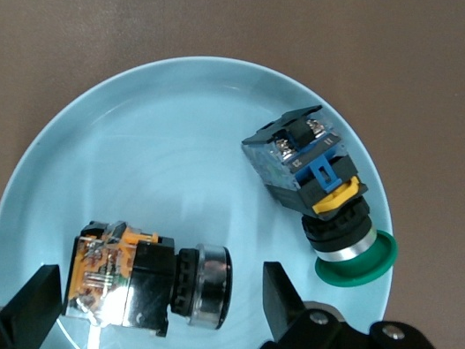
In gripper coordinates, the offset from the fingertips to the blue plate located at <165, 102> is 0 cm right, 8 cm up and 1 cm forward.
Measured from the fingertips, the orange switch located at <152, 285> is 3 cm away.
